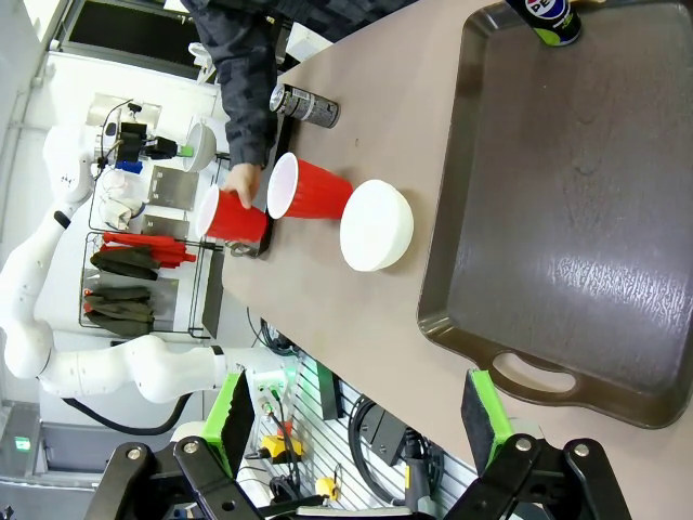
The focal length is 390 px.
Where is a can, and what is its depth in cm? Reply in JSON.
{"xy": [292, 102], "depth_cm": 60.1}
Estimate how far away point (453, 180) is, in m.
0.40
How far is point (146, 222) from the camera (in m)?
3.66
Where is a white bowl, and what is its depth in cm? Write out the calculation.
Location: (376, 230)
Edges: (376, 180), (376, 269)
Apparent span = 269 − 180 = 89 px
True span ≈ 10.7 cm
Distance = focal length × true span ÷ apparent span = 390 × 10.7 ÷ 89 = 46.9 cm
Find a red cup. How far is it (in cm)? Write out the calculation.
Location: (304, 190)
Edges: (295, 217), (319, 168)
Apparent span = √((319 − 295)² + (217 − 168)²) = 55 px
True span ≈ 7.8 cm
Distance = focal length × true span ÷ apparent span = 390 × 7.8 ÷ 55 = 55.3 cm
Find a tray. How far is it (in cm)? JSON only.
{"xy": [559, 268], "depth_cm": 30.8}
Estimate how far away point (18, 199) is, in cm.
267.2
